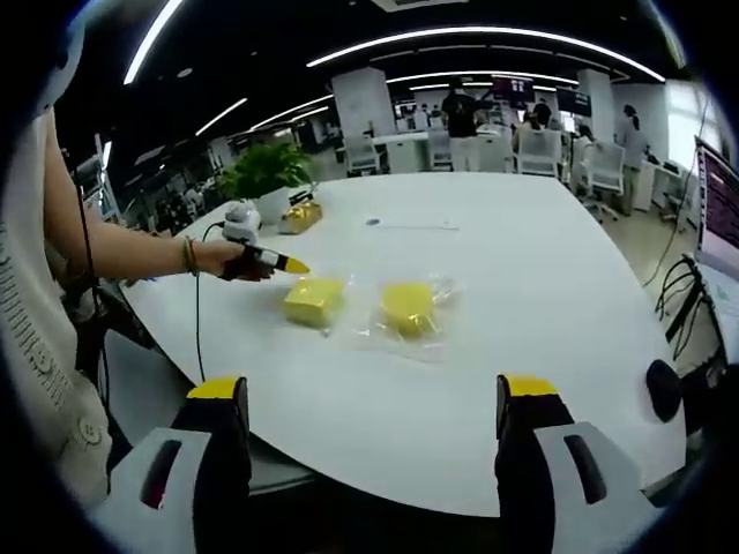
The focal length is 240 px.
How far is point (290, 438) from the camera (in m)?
0.240
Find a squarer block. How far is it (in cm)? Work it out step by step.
Location: (313, 300)
Endpoints: (283, 302), (343, 302)
Apparent size = 343 - 283 = 60 px
Actual size ≈ 10.6 cm
Distance from the camera = focal length × actual size / apparent size = 240 × 10.6 / 60 = 42.4 cm
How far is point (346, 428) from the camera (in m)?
0.245
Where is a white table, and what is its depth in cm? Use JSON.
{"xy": [509, 300], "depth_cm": 35.3}
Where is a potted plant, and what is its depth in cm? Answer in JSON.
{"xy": [267, 170], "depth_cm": 77.5}
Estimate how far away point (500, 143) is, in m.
2.479
